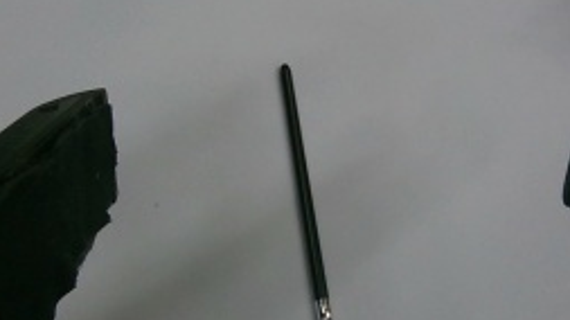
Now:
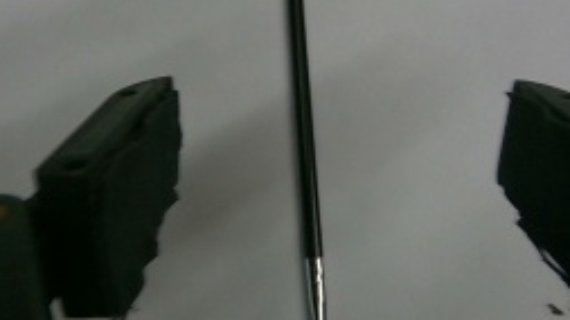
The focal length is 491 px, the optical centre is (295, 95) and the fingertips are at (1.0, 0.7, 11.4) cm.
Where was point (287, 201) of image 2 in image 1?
[295, 253]
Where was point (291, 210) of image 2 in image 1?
[299, 260]
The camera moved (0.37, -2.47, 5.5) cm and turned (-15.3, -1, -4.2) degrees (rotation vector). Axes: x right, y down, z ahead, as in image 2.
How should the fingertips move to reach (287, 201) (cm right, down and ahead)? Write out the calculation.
In image 1: (295, 253)
Lens distortion: small
Corrected for the turn = (295, 253) rotated by (15.3, 1, 4.2) degrees = (297, 117)
Disparity in y = 117 - 201 = -84 px
Pixels from centre = 117 - 95 = 22 px
Depth = (focal length * move down - pixels from centre * move ahead) / disparity = (491 * (-2.47) - 22 * 5.5) / (-84) = (-1212.77 - 121) / (-84) = -1333.77 / (-84) = 15.9 cm
Right of the camera = (x - centre x) * depth / focal length = (287 - 295) * 15.9 / 491 = -0.3 cm
Down from the camera = (y - centre y) * depth / focal length = (201 - 95) * 15.9 / 491 = 3.4 cm
From the fingertips = (right, down, depth) - fingertips = (-0.3, 3.4, 15.9) - (1.0, 0.7, 11.4) = (-1.3, 2.7, 4.5) cm
Would the fingertips close on that exact spot? no
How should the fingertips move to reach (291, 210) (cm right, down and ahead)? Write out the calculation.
In image 1: (299, 260)
Lens distortion: small
Corrected for the turn = (299, 260) rotated by (15.3, 1, 4.2) degrees = (300, 123)
Disparity in y = 123 - 210 = -87 px
Pixels from centre = 123 - 95 = 28 px
Depth = (focal length * move down - pixels from centre * move ahead) / disparity = (491 * (-2.47) - 28 * 5.5) / (-87) = (-1212.77 - 154) / (-87) = -1366.77 / (-87) = 15.7 cm
Right of the camera = (x - centre x) * depth / focal length = (291 - 295) * 15.7 / 491 = -0.1 cm
Down from the camera = (y - centre y) * depth / focal length = (210 - 95) * 15.7 / 491 = 3.7 cm
From the fingertips = (right, down, depth) - fingertips = (-0.1, 3.7, 15.7) - (1.0, 0.7, 11.4) = (-1.1, 3.0, 4.3) cm
Would the fingertips close on that exact spot? no
